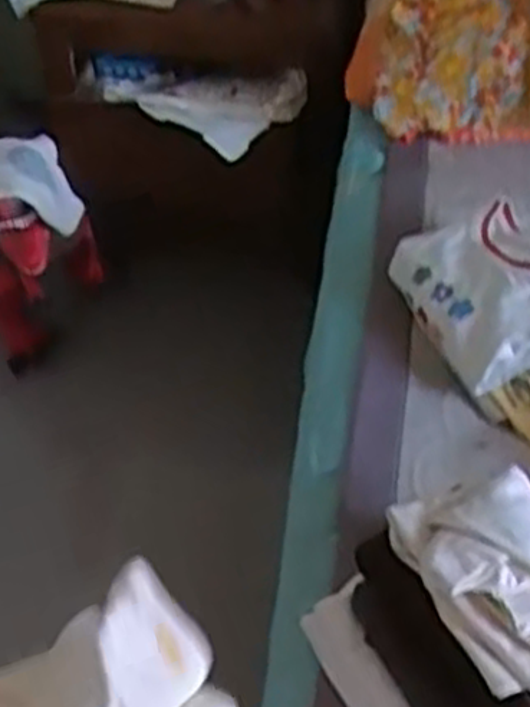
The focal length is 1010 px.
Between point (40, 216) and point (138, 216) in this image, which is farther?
point (138, 216)

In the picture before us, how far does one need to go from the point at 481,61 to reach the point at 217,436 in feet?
2.876

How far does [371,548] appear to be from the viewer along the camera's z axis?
2.534 feet

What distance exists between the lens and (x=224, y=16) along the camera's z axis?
4.677 ft

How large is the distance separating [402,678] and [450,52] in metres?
0.759

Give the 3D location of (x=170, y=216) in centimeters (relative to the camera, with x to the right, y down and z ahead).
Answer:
(-14.0, -20.1, 150.7)

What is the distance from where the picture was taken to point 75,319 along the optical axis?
5.417ft

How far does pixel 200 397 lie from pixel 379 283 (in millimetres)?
755

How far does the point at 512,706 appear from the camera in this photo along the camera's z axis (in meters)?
0.667

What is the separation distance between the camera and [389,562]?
2.494ft

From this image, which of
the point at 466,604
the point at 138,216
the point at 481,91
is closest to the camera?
the point at 466,604

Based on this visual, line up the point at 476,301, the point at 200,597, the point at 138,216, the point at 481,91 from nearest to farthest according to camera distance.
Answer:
the point at 476,301, the point at 481,91, the point at 138,216, the point at 200,597

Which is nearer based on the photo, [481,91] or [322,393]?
[322,393]

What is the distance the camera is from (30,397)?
1.766m

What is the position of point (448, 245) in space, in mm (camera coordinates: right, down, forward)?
(186, -109, 1044)

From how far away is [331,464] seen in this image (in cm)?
95.8

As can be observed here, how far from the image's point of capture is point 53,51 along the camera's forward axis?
1.491 m

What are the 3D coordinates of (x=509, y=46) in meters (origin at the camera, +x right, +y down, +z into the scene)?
(0.278, -0.348, 1.198)

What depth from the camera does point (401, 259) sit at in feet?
3.490

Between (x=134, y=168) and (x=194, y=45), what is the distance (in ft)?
0.632

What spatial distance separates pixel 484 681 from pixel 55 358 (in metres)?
1.168

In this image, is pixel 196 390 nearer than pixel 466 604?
No

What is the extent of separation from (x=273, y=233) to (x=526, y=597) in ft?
3.090
